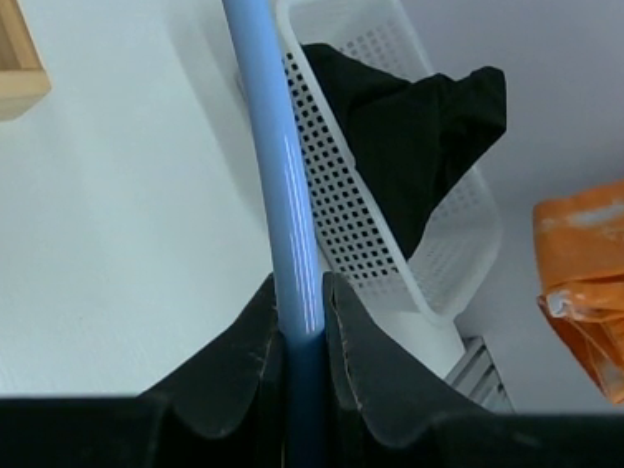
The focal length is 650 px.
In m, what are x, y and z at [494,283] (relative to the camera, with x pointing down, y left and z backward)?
(0.065, -0.241, -0.864)

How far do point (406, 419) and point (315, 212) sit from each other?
578 mm

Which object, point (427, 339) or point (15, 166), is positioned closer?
point (15, 166)

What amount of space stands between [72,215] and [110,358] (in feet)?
0.345

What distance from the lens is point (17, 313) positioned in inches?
16.25

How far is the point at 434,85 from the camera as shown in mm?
562

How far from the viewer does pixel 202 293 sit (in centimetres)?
53.6

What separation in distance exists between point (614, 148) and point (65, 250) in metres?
0.600

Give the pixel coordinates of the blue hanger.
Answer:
[259,90]

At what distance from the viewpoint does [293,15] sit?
612mm

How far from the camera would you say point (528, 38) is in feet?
2.463

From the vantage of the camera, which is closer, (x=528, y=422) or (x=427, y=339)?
(x=528, y=422)

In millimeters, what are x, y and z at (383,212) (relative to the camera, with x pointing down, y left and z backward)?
(-20, -64, -585)

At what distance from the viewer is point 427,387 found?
8.5 centimetres

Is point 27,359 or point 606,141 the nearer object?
point 27,359

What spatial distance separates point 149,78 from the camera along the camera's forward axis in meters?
0.558

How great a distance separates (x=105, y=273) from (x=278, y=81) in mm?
396

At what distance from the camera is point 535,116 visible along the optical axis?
772 mm
